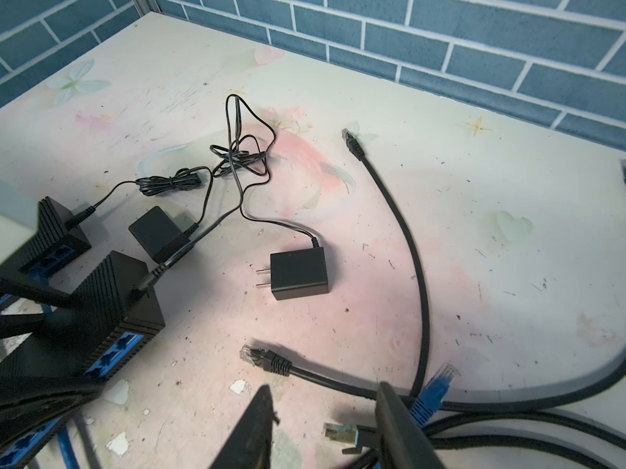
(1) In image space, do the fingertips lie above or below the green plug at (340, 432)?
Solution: Above
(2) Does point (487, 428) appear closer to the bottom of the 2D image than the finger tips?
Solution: Yes
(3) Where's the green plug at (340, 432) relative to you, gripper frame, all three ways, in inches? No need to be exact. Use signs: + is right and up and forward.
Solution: 1, -4, 2
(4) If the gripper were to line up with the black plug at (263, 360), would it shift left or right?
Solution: left
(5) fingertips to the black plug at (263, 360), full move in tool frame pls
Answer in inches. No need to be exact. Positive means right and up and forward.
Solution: -2, -3, 3
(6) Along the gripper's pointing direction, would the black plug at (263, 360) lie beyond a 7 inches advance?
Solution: No
